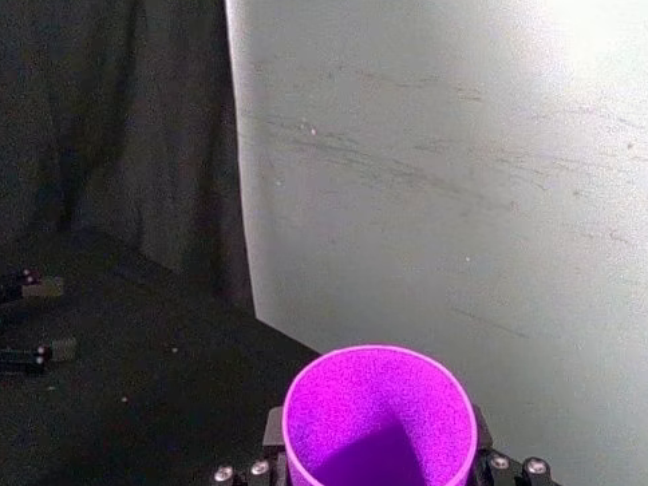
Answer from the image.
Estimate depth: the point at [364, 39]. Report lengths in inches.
It's roughly 31.5 in from the lens.
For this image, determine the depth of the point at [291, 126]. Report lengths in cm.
Around 95.1 cm.
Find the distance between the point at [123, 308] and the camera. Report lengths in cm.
The camera is 69.0 cm from the point at [123, 308].
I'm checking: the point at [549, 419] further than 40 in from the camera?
no
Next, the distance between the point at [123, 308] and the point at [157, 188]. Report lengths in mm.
Just about 362 mm.
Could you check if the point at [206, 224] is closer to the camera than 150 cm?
yes
